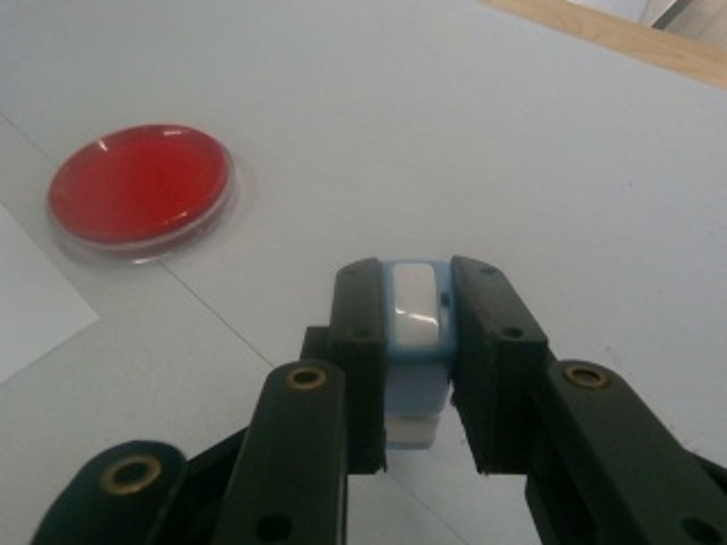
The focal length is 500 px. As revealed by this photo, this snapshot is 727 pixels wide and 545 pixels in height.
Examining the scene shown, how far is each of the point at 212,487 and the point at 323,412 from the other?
1.7 centimetres

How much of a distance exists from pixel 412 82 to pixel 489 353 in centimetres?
25.2

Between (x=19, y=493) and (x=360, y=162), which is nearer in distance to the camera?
(x=19, y=493)

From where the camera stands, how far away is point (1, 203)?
23.0 cm

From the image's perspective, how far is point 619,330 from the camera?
0.18 metres

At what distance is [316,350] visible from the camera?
0.271 feet

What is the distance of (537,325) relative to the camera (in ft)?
0.25

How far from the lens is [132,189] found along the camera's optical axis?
0.22 m

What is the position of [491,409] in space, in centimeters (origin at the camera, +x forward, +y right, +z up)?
(7.6, 2.0, -2.1)

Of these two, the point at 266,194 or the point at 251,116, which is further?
the point at 251,116

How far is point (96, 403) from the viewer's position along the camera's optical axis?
0.551 feet

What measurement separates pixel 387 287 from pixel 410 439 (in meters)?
0.04

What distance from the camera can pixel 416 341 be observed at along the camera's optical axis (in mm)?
90

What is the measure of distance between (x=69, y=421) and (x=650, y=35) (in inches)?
17.23

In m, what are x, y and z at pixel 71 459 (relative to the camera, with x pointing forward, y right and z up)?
(0.156, -0.092, -0.059)

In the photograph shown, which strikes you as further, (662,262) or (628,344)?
(662,262)

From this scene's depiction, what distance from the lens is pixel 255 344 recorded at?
0.18m

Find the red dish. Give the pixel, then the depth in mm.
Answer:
(139, 185), 219 mm
